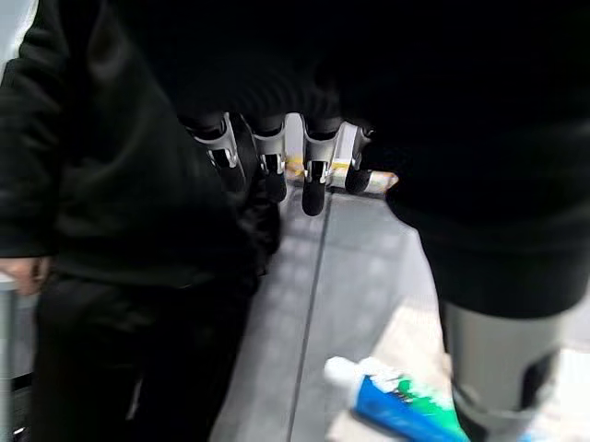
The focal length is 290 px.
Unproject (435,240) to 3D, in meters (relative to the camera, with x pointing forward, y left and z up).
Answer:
(0.061, -0.028, 0.000)

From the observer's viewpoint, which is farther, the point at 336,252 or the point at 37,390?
the point at 336,252

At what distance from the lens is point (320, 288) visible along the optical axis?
70.8cm

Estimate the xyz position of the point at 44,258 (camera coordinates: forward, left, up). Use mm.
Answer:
(480, 430, -31)

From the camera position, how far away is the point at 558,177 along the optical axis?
44 mm

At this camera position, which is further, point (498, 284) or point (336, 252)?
point (336, 252)

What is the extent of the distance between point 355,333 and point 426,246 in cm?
64.3

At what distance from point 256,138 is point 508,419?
0.145 m

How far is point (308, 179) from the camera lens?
6.56 inches

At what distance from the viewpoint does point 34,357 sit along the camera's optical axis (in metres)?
0.473

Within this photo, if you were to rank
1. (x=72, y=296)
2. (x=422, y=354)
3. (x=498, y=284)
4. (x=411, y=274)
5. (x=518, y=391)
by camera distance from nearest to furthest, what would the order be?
(x=498, y=284)
(x=518, y=391)
(x=422, y=354)
(x=72, y=296)
(x=411, y=274)

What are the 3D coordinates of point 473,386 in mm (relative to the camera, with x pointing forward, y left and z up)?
(82, -49, -42)

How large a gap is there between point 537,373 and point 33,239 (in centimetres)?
63.1

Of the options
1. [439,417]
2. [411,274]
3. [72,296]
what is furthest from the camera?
[411,274]

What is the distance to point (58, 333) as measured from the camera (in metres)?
0.458

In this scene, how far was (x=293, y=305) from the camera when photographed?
73.6 centimetres

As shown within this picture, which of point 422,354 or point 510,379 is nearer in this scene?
point 510,379

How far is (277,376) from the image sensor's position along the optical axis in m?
0.744

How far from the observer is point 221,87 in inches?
2.91

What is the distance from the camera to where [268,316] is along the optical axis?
765 mm

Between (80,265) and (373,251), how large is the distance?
0.564 metres

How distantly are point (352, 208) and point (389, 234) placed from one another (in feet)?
0.349

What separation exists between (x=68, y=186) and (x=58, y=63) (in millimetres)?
185
